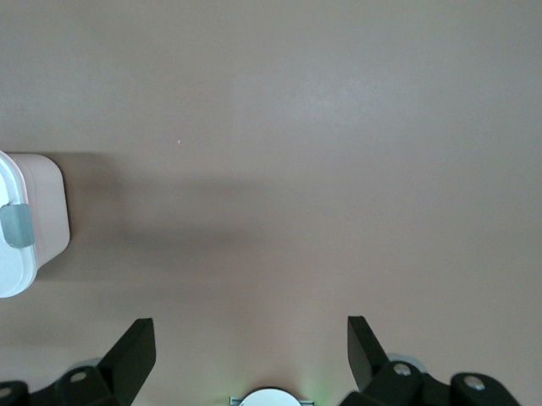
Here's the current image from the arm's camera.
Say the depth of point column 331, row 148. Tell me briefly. 23.5in from the camera.
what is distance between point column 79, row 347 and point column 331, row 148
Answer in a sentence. That's roughly 26.4in.
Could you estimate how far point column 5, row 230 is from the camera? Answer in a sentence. Its depth is about 18.5in.
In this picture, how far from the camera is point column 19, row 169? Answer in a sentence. It's about 18.9in away.
